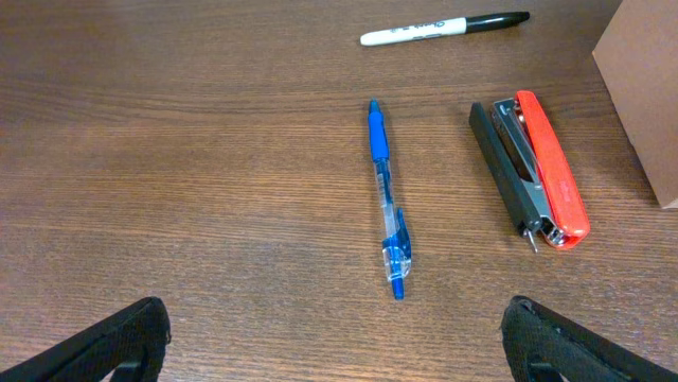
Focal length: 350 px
Per the wrist feed, pointing the jaws at the marker at (x=445, y=25) needs a move up.
The blue pen at (x=387, y=202) lies to the gripper's right.
Aligning the TCP with the marker at (x=445, y=25) requires a shift to the right.
In the gripper's forward direction, the gap from the tips to the stapler at (x=530, y=169) measures 110 mm.
